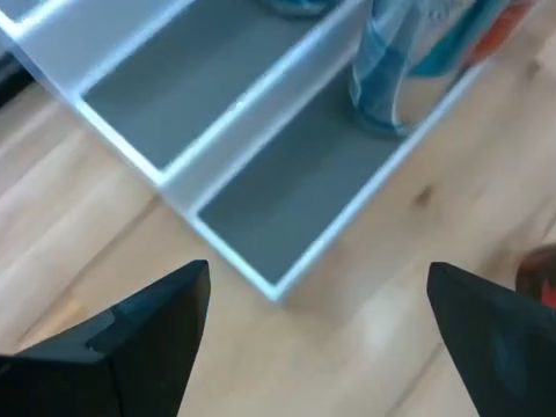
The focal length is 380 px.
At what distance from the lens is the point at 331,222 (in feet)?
0.742

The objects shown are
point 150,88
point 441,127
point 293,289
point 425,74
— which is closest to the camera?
point 425,74

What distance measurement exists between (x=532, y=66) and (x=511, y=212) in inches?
4.96

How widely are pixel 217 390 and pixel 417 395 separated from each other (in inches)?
5.07

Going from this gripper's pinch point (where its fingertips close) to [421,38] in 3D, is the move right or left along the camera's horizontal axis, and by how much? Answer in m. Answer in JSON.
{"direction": "right", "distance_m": 0.046}

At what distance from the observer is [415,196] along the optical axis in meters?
0.269

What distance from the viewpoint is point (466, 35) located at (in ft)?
0.488

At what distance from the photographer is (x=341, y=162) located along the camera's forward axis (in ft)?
0.771

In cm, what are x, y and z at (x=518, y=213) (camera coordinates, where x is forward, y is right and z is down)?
(26.7, 17.5, 0.4)

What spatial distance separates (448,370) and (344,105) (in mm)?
186

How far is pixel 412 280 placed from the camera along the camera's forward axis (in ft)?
0.836

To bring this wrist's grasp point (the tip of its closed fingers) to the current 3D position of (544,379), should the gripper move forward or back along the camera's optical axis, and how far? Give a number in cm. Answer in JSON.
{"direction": "back", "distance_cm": 4.5}

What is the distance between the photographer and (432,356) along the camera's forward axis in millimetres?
243

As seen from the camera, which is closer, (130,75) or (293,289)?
(130,75)

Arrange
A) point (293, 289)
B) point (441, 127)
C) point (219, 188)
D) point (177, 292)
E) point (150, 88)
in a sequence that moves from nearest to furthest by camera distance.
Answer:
1. point (177, 292)
2. point (150, 88)
3. point (219, 188)
4. point (293, 289)
5. point (441, 127)

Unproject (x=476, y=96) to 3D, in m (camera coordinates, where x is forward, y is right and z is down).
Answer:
(0.289, 0.155, -0.087)

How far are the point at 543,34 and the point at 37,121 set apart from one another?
40.6 centimetres

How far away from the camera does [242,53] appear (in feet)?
0.686

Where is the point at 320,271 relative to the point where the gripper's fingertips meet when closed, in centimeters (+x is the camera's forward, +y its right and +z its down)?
(14.7, 1.7, 2.3)

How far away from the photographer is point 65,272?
0.835ft

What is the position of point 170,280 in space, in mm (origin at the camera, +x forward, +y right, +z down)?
(90, -25, 17)

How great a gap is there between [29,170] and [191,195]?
0.463 ft

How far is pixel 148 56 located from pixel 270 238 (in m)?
0.122

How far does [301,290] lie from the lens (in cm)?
25.3

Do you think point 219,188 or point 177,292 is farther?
point 219,188

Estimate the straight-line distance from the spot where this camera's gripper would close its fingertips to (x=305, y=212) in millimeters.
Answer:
120

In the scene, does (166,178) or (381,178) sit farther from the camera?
(381,178)
